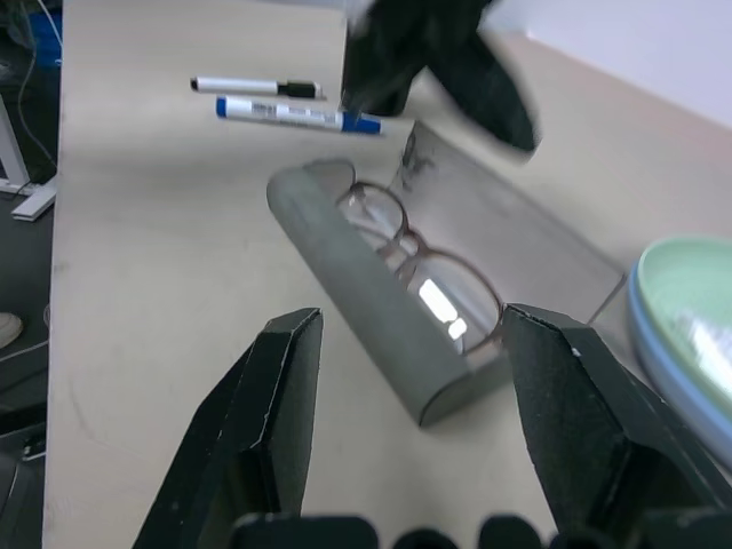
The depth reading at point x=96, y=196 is 0.233 m.
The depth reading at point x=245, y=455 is 0.061 m.
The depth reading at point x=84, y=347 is 0.164 m.
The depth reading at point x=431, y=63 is 0.216 m.
